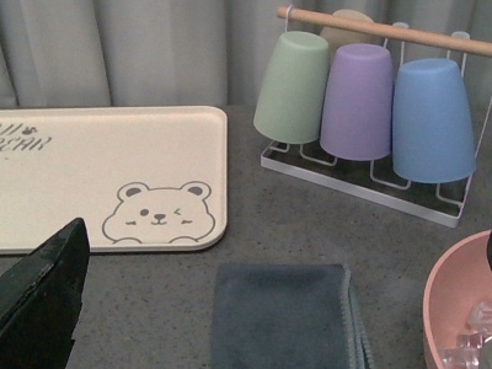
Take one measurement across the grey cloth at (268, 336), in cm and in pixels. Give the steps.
Physical span ≈ 12.2 cm
Opposite edges: (212, 336), (365, 338)
Span in pixels = √((365 − 212)² + (338 − 336)²) = 153 px
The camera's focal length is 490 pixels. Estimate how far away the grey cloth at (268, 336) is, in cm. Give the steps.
Depth = focal length × physical span ÷ span in pixels = 490 × 12.2 ÷ 153 = 39.1 cm
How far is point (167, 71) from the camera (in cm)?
70.4
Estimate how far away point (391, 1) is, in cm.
70.0
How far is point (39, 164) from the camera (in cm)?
60.7
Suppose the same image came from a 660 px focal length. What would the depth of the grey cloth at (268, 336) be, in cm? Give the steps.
Depth = focal length × physical span ÷ span in pixels = 660 × 12.2 ÷ 153 = 52.6 cm
